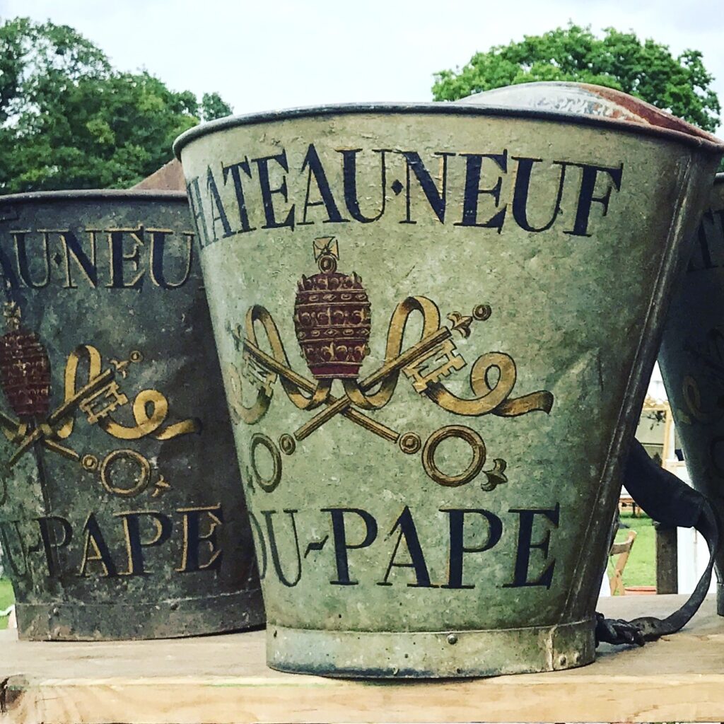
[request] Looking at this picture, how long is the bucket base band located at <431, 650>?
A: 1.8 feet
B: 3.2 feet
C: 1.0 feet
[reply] C
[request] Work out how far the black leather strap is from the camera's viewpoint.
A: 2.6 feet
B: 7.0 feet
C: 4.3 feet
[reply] B
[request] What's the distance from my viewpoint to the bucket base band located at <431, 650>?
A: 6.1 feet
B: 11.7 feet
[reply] A
